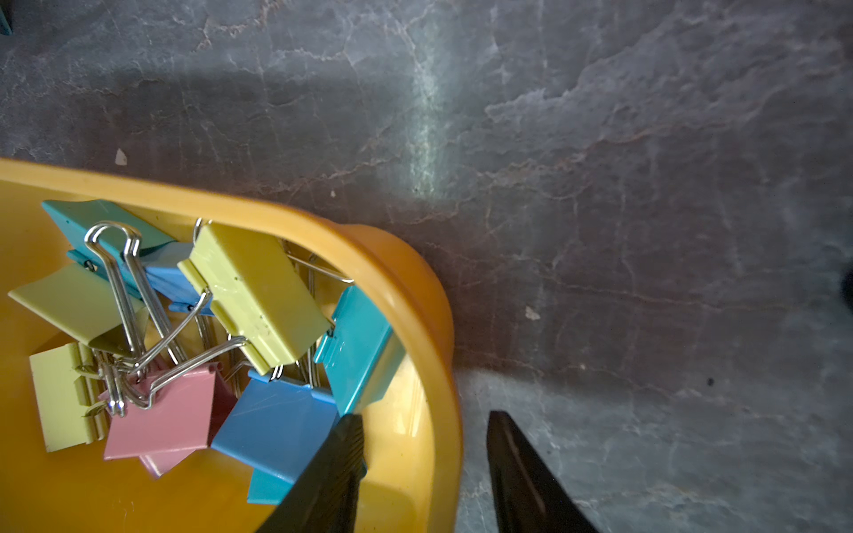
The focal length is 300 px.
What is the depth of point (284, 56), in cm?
12.6
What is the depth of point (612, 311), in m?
0.110
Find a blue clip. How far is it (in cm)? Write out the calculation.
Position in the image: (362, 352)
Edge pixels: (332, 315), (382, 397)
Size in pixels = √((382 − 332)² + (397 − 315)²) = 96 px
Actual size ≈ 3.7 cm
Depth = focal length × actual size ÷ size in pixels = 300 × 3.7 ÷ 96 = 11.6 cm
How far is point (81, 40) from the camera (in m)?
0.154
